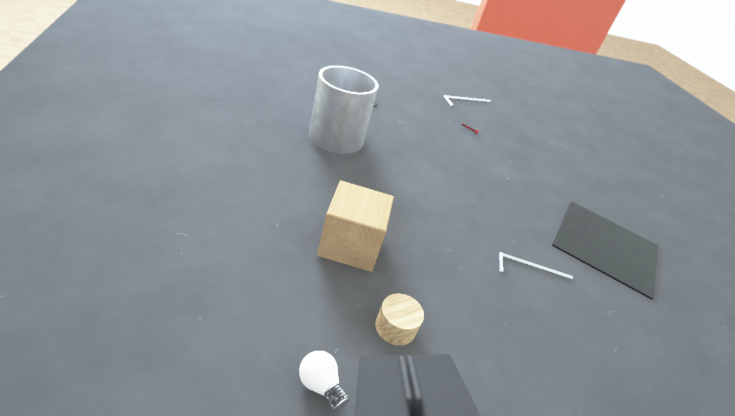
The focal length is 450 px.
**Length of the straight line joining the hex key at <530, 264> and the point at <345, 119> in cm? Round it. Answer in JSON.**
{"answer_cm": 24}

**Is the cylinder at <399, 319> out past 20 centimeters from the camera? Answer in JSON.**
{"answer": true}

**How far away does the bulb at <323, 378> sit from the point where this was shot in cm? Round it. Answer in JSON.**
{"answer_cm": 28}

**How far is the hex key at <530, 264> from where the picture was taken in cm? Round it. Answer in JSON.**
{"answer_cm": 44}

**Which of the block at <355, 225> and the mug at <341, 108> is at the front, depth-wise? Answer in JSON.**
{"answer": "block"}

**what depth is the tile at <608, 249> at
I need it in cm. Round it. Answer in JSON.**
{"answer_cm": 49}

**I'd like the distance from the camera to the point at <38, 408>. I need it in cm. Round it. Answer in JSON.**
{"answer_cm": 25}

